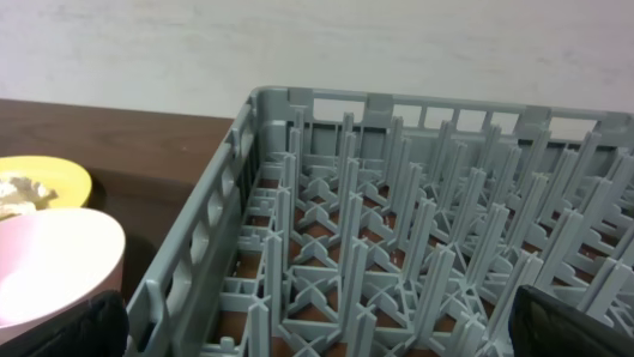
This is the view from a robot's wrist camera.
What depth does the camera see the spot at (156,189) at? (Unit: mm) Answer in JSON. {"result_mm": 431}
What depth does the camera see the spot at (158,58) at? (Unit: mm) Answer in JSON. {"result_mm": 592}
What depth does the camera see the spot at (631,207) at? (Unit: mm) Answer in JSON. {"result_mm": 443}
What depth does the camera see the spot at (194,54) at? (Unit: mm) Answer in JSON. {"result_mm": 587}
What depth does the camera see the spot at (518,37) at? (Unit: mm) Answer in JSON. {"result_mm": 548}
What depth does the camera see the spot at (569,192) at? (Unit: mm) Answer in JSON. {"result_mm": 450}
